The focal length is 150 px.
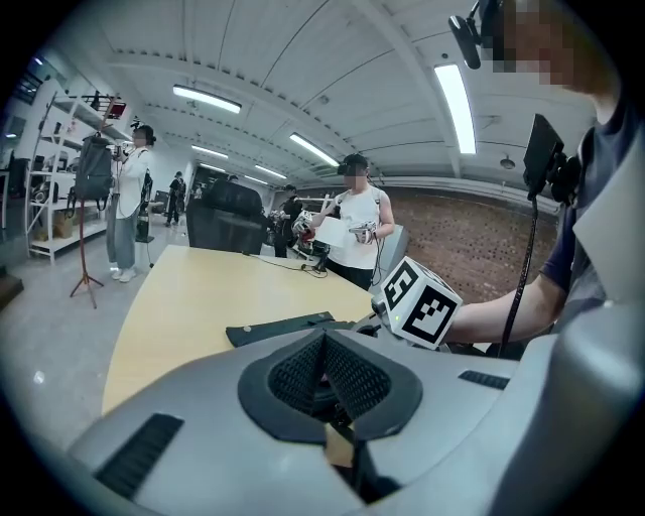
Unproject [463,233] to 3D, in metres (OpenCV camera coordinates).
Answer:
(2.446, -0.410, 2.106)

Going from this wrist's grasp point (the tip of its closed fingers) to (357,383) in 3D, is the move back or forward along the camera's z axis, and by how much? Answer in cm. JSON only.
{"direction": "back", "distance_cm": 4.0}

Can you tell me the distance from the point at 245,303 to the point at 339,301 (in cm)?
38.3

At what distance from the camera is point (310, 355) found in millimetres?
88

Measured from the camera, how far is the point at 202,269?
50.7cm

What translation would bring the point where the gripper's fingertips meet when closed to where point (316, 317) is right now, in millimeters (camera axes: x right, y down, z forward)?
(-28, 136, 339)

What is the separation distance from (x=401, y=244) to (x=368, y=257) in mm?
1948

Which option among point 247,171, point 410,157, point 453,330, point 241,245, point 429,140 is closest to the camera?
point 453,330

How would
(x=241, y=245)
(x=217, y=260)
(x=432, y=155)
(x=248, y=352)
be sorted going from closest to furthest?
(x=248, y=352), (x=217, y=260), (x=241, y=245), (x=432, y=155)

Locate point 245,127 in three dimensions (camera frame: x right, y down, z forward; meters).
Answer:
(-1.825, -3.033, 2.705)

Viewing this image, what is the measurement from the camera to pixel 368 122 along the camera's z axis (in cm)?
190.2

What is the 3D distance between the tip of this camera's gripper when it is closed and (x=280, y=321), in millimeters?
322

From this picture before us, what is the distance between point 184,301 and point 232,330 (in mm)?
170

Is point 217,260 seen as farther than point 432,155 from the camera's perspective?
No

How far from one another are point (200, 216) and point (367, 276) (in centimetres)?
114.0

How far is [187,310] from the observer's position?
29.0cm

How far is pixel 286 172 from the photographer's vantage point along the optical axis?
4.804 m

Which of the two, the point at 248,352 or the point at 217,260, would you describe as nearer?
the point at 248,352

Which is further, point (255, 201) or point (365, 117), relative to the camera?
point (365, 117)

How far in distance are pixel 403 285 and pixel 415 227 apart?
3229 mm

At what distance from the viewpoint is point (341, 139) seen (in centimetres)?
256.8

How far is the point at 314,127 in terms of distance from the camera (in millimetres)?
2198

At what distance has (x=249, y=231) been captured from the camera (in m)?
0.930

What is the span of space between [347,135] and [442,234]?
8.440 feet

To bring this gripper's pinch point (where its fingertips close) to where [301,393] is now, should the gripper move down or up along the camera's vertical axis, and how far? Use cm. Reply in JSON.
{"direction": "down", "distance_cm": 3.0}

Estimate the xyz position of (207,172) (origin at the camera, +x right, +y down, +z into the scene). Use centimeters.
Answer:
(-409.6, -296.2, 421.0)

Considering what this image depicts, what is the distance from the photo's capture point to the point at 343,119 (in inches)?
78.73
